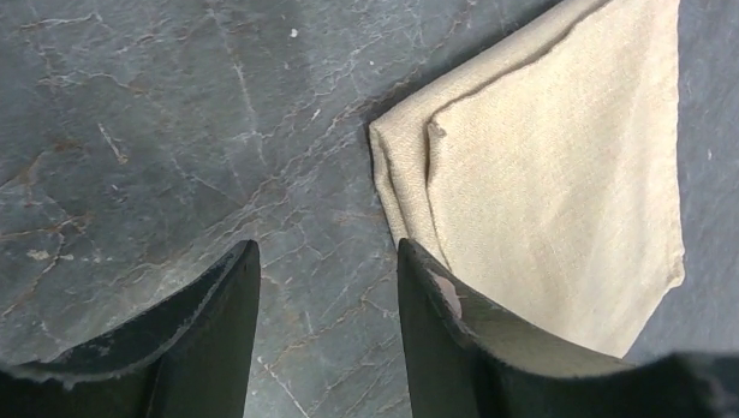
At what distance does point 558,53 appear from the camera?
0.763 ft

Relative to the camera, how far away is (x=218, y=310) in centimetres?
9.2

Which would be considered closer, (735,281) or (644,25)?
(644,25)

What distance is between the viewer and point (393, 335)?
0.736 ft

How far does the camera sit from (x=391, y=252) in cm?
21.3

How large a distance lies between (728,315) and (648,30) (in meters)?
0.403

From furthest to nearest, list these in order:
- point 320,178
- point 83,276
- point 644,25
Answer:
point 644,25 → point 320,178 → point 83,276

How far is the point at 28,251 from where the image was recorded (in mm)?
126

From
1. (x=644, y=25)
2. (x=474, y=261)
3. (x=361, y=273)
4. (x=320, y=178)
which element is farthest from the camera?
(x=644, y=25)

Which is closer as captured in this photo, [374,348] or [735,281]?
[374,348]

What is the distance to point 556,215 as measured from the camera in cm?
28.4

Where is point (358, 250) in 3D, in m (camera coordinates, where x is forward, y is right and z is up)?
(0.200, -0.005, -0.016)

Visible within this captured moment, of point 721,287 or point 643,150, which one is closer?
point 643,150

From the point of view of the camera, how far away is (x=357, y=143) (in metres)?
0.189

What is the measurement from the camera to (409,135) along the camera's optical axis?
0.188 meters

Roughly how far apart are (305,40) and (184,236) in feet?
0.240

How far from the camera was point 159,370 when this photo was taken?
0.064 m

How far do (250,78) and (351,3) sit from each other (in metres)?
0.047

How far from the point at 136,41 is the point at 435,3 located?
0.382 ft

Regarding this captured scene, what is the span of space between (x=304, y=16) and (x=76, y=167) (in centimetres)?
8.3

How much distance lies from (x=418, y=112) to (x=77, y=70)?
0.113 metres

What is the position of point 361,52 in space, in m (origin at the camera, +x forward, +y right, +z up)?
(0.181, -0.003, 0.055)

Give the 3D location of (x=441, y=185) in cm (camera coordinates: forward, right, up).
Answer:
(20.6, 2.8, 0.9)
